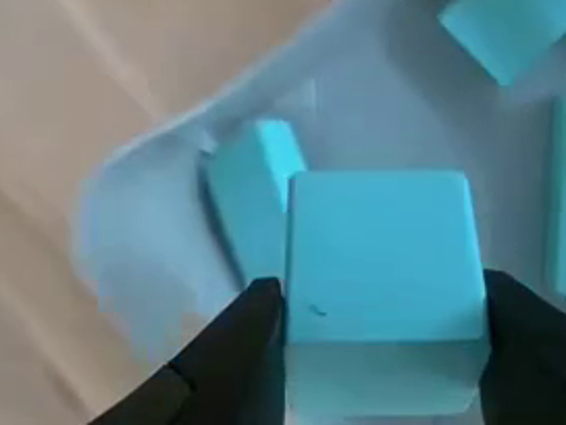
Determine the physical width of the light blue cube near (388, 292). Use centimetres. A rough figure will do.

About 3cm across.

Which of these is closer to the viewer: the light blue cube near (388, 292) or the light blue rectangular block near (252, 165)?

The light blue cube, it seems.

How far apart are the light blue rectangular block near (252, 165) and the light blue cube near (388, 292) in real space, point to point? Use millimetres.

108mm or so.

